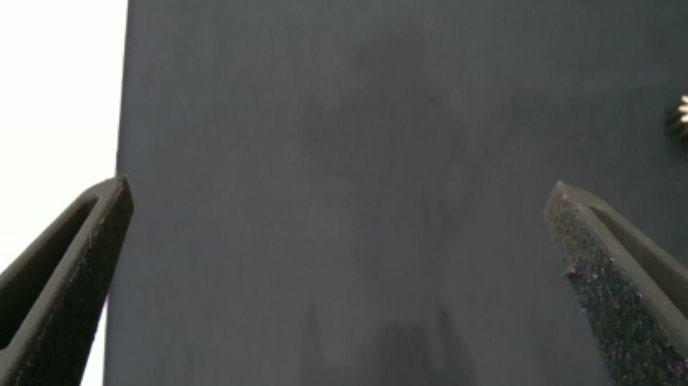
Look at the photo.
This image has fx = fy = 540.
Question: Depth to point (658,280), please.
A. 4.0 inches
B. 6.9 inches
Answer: A

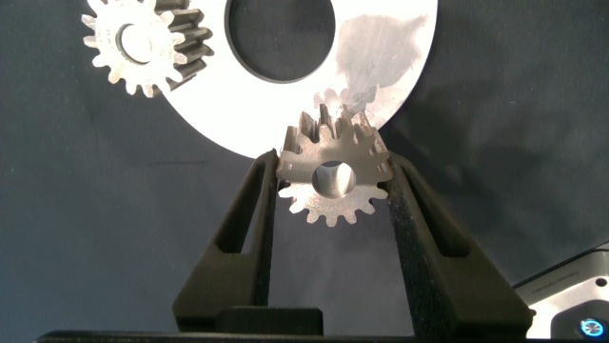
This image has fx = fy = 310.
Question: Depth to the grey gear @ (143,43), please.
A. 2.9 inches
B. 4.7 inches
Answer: B

